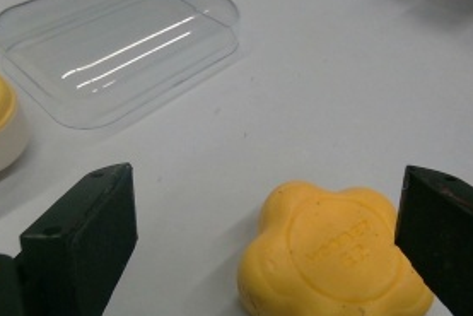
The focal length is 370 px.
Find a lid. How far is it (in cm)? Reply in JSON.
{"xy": [106, 41], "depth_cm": 23.4}
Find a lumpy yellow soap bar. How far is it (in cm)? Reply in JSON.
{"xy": [332, 286], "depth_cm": 11.5}
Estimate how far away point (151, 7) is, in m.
0.263
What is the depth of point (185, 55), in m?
0.232
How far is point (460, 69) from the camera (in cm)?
24.7
